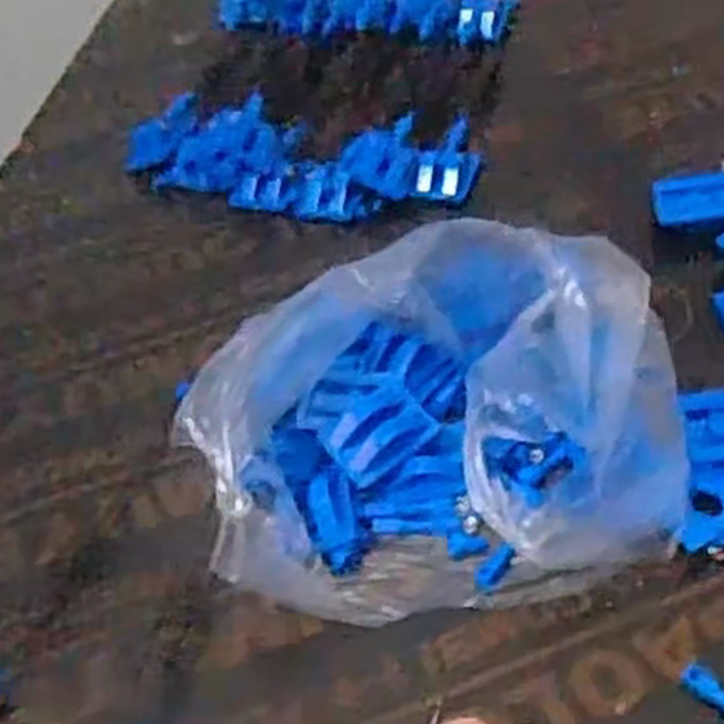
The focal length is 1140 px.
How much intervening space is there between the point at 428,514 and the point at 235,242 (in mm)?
238

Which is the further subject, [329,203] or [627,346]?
[329,203]

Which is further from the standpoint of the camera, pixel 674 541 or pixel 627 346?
pixel 627 346

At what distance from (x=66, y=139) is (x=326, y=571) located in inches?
16.12

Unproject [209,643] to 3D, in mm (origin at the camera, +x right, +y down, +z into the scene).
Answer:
(-59, 110, 443)

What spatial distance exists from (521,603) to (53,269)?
0.347 m

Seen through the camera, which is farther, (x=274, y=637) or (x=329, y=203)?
(x=329, y=203)

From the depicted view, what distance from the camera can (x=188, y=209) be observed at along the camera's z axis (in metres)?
0.677

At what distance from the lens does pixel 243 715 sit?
418 mm

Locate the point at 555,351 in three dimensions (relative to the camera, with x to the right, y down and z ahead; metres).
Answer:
(0.084, -0.005, 0.491)

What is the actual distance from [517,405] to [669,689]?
0.128 m

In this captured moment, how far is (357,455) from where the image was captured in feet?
1.580

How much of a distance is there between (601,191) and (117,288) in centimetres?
27.8

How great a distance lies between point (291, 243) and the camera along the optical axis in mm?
646

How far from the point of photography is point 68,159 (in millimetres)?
736

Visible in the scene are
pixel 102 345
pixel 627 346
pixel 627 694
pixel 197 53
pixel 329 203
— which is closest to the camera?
pixel 627 694

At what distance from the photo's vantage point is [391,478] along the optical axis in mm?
483

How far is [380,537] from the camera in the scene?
0.473 metres

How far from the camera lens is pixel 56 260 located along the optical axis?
659mm

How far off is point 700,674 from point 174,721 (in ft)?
0.645

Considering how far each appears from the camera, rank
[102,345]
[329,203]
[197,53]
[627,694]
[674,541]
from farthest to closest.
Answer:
1. [197,53]
2. [329,203]
3. [102,345]
4. [674,541]
5. [627,694]

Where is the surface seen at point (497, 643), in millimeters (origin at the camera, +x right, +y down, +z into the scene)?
(52, 109, 434)

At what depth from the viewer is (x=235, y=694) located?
42.4 centimetres
